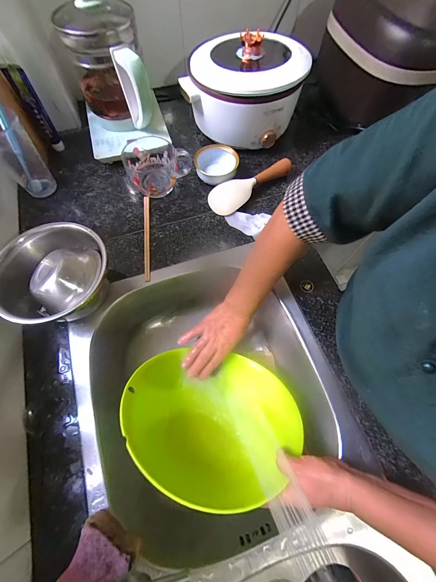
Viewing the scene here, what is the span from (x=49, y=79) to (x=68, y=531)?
2.823 feet

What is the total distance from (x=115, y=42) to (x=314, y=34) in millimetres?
719

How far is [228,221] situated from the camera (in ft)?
1.718

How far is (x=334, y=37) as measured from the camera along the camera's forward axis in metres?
0.544

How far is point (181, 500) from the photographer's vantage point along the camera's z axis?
0.293 metres

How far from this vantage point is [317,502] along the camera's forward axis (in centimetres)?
30.5

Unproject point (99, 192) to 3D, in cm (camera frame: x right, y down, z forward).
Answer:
(-27.1, -22.6, 55.9)

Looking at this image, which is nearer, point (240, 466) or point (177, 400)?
point (240, 466)

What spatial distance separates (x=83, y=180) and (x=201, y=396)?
0.555 metres

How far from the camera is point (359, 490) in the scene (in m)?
0.288

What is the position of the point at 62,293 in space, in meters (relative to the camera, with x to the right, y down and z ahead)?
(-0.250, 0.005, 0.393)

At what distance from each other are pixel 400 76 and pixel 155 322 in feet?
2.377

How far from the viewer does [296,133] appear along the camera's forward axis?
25.54 inches

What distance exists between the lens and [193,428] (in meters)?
0.440

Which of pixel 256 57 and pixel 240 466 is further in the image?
pixel 256 57

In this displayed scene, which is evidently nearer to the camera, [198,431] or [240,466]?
[240,466]

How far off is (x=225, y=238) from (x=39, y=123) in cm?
49.7

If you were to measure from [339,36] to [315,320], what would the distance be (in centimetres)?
61.5

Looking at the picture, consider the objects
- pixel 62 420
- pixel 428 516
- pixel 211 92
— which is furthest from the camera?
pixel 211 92

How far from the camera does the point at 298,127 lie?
2.128 ft

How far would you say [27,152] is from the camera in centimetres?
51.9

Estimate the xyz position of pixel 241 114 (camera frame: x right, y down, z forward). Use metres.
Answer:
(0.051, -0.376, 0.520)

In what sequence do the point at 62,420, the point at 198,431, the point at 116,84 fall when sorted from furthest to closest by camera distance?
1. the point at 116,84
2. the point at 198,431
3. the point at 62,420
